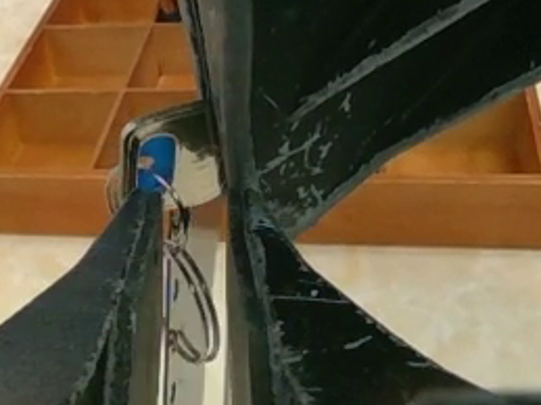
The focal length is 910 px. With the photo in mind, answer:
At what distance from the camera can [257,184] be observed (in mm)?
150

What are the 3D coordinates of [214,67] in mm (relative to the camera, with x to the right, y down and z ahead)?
(-8, -20, 130)

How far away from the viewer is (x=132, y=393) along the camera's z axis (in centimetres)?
9.1

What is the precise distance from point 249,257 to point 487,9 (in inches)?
2.18

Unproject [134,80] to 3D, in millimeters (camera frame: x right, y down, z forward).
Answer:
(-93, -83, 606)

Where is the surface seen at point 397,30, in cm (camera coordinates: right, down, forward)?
(1.8, -2.5, 12.9)

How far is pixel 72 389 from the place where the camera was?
0.237 ft

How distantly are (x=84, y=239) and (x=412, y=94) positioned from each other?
1.401 feet

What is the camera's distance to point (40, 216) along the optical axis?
0.543 metres

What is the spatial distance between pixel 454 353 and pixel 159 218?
1.179ft

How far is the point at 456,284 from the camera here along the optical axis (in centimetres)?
50.4

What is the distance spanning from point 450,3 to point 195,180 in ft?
0.173

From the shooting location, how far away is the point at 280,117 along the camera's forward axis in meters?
0.141

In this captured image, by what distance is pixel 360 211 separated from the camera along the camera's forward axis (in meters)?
0.513

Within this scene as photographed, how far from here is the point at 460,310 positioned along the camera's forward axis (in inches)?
19.29

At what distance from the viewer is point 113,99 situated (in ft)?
1.916

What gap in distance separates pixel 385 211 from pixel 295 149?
36.8 cm
